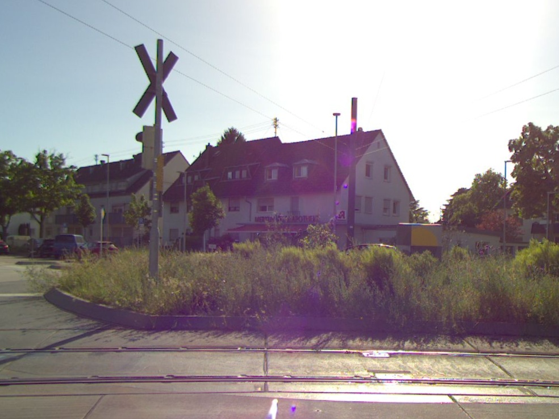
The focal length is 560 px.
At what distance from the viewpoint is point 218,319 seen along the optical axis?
858cm

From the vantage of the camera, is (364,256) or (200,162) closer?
(364,256)

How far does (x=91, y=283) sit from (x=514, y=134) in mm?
40415

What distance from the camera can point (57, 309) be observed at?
940 centimetres

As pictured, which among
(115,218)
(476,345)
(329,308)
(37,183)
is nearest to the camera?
(476,345)

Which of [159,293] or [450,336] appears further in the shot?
[159,293]

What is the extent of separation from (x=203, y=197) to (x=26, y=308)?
30.6 metres

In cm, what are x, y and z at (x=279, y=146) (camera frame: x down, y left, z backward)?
(-572, -11, -5398)

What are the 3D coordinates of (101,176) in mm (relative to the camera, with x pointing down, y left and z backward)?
(-3943, 22445, -73660)

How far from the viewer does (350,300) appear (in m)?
9.11

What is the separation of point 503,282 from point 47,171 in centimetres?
5937

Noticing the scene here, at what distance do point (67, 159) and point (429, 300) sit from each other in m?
60.2

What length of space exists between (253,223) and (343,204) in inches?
310

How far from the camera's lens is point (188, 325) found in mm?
8501

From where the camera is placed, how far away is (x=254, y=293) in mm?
9647

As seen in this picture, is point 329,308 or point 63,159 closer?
point 329,308

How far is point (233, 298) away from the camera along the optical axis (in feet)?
30.0

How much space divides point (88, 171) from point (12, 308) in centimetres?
7436

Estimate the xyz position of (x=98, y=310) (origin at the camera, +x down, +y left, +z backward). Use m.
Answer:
(1.58, 2.90, -9.24)

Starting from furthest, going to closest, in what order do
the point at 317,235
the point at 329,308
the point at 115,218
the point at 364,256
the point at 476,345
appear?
1. the point at 115,218
2. the point at 317,235
3. the point at 364,256
4. the point at 329,308
5. the point at 476,345

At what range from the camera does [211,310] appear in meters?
8.72

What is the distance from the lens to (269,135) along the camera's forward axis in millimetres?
57481

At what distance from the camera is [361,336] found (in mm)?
7702
